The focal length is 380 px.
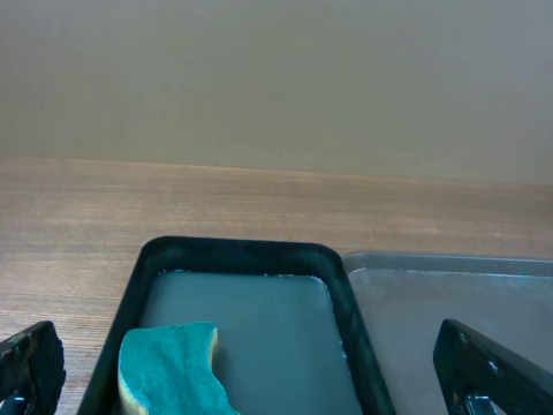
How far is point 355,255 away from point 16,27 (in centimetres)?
54.7

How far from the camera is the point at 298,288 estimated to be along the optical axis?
367 mm

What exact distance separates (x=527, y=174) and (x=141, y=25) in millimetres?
676

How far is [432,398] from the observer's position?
284mm

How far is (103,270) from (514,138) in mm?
654

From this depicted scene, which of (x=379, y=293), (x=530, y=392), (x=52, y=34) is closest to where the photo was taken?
(x=530, y=392)

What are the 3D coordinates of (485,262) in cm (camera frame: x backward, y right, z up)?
(-42.8, 23.0, -6.1)

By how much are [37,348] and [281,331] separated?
256 mm

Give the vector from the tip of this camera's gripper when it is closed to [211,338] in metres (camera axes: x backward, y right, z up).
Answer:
(-0.176, -0.040, -0.062)

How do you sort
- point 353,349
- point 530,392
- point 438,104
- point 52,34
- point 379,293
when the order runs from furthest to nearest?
point 438,104, point 52,34, point 379,293, point 353,349, point 530,392

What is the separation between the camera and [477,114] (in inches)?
24.17

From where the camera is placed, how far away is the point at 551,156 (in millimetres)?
663

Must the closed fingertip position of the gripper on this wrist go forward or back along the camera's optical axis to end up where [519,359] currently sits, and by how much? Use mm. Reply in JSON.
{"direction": "back", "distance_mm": 20}

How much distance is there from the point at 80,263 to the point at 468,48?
591 millimetres

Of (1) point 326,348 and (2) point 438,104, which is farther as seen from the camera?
(2) point 438,104

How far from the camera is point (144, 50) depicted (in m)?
0.522

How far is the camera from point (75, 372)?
0.865 ft

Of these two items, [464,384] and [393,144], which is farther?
[393,144]

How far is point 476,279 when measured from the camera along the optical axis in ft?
1.365

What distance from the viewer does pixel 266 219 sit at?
0.487 m

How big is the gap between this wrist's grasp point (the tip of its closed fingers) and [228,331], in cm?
23.1

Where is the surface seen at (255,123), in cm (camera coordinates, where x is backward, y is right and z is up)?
(-59.1, -3.5, 13.2)

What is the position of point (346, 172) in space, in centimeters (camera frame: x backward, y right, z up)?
(-64.6, 11.7, 6.0)

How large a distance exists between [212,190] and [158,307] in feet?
0.810

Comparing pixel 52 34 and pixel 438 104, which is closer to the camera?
pixel 52 34

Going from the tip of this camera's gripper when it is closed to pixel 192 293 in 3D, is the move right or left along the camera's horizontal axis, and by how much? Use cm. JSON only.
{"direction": "left", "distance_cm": 7.1}

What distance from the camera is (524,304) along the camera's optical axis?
1.271 feet
